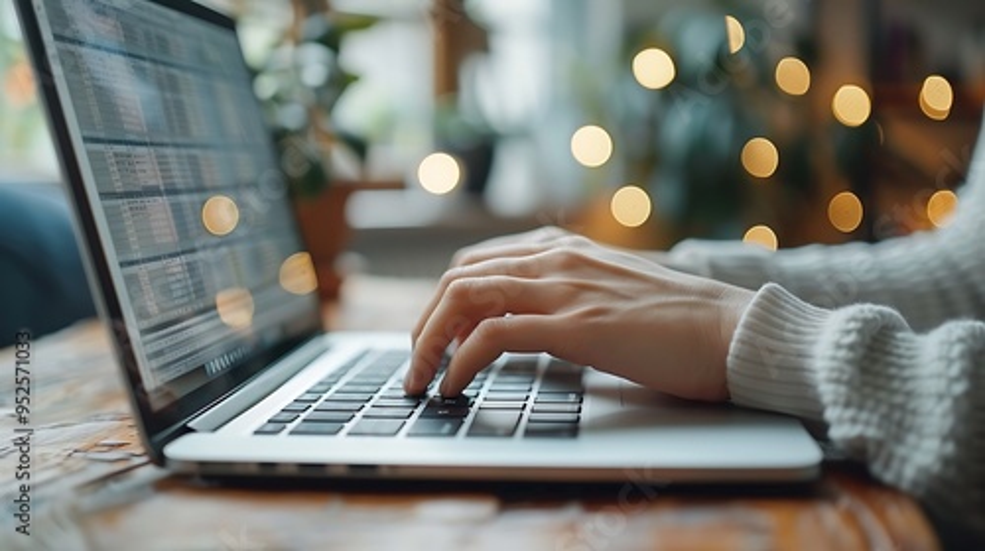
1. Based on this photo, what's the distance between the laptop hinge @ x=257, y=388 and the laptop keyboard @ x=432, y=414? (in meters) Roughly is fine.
0.09 m
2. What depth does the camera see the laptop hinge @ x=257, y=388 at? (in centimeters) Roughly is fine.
I'd say 60 cm.
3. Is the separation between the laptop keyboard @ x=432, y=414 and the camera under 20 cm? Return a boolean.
false
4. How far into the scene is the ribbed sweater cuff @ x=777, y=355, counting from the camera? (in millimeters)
Its depth is about 537 mm.
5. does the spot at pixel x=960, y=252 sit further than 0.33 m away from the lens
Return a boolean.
true
